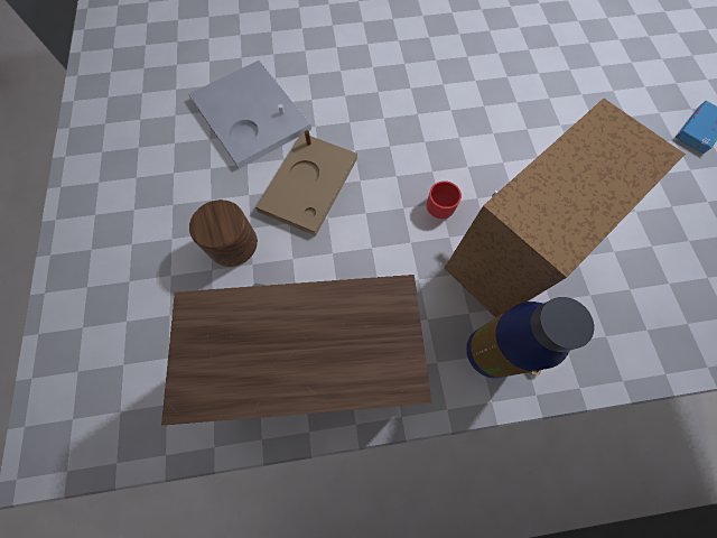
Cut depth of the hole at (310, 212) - 0.3 cm
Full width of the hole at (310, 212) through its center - 1.2 cm
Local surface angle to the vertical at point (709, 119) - 90 degrees
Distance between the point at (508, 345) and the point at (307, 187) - 24.1 cm
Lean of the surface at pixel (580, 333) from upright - 90 degrees
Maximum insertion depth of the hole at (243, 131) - 0.5 cm
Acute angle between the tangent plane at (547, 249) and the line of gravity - 90 degrees
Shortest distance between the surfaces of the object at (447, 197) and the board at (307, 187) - 8.7 cm
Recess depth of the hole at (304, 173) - 0.3 cm
